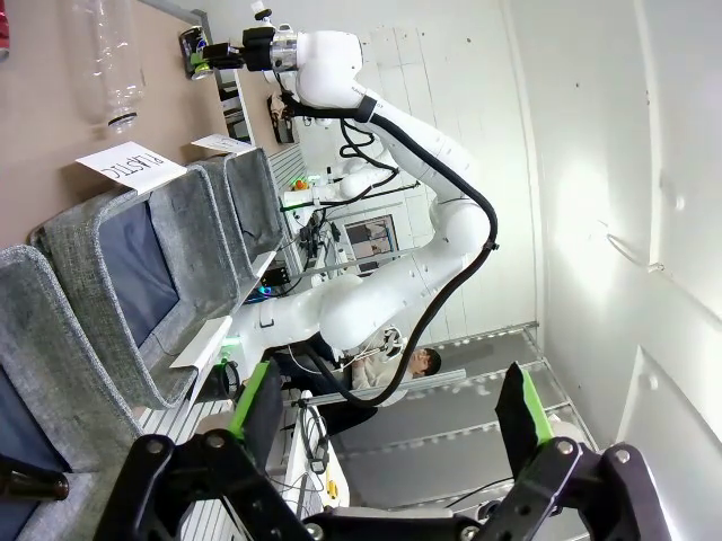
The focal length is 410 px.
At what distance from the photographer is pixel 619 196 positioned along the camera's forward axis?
6.996 feet

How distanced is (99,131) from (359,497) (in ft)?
9.265

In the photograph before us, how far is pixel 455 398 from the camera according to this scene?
10.765ft

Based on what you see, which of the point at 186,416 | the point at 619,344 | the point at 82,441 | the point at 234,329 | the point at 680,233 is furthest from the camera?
the point at 619,344

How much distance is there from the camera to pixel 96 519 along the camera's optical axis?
263 millimetres

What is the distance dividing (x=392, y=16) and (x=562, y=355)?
132.18 inches

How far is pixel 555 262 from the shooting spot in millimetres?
3310

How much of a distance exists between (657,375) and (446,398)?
5.779ft

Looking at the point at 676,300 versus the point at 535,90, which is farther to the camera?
the point at 535,90

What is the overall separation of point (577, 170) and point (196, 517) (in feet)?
9.747

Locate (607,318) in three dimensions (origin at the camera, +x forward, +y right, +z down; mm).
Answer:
(2504, 1727, 293)

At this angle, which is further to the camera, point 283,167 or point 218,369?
point 283,167

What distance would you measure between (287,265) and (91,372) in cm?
187.5

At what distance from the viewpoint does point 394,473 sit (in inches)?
108.09

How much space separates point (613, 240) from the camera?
2.300m

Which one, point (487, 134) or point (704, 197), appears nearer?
point (704, 197)

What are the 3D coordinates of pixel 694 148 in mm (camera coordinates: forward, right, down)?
(1372, 1543, -596)

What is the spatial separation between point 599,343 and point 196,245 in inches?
115.73

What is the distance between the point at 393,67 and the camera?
3.173m

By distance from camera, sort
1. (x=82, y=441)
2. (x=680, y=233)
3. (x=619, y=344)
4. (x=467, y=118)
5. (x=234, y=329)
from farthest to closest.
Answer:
(x=467, y=118) → (x=619, y=344) → (x=680, y=233) → (x=234, y=329) → (x=82, y=441)

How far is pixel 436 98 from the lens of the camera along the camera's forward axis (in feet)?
10.707

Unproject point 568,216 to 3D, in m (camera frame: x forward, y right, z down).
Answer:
(2.920, 1.628, -0.471)

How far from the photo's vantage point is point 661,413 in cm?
191.0
